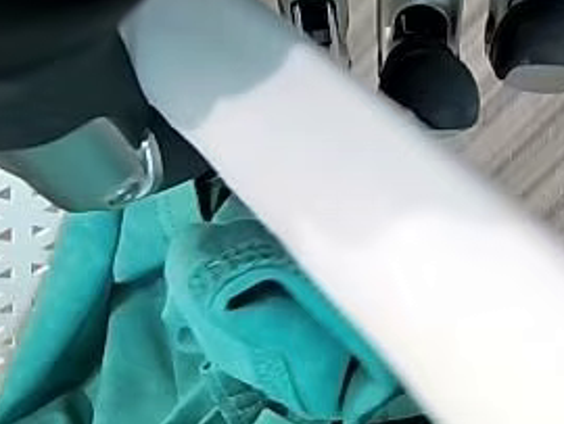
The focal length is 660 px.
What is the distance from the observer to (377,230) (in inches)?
2.83

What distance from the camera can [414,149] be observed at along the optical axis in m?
0.073

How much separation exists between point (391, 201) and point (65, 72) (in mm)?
39

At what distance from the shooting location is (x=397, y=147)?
73mm

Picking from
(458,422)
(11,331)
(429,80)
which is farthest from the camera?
(11,331)

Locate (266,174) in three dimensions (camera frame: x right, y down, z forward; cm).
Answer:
(-0.2, -0.5, 8.1)

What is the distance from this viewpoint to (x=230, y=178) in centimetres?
8.4

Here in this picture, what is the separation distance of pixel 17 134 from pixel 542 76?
0.296 ft

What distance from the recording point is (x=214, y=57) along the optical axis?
0.088 m

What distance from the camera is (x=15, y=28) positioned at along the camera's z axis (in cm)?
6.5

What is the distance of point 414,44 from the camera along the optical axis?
0.132 meters

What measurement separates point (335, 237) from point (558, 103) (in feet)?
2.620

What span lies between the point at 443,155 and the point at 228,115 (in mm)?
28

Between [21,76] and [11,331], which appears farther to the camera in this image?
[11,331]

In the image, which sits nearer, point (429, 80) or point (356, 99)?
point (356, 99)

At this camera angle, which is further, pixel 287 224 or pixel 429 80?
pixel 429 80

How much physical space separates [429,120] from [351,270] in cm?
6.3

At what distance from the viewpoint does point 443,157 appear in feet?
0.236

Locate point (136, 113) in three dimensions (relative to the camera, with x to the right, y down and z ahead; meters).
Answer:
(-0.019, -0.013, 0.091)

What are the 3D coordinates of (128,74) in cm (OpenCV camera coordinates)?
(-1.9, -1.8, 8.6)

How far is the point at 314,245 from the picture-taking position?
76mm

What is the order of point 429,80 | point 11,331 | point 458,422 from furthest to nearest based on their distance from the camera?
point 11,331
point 429,80
point 458,422

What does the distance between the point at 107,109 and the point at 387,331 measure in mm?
45
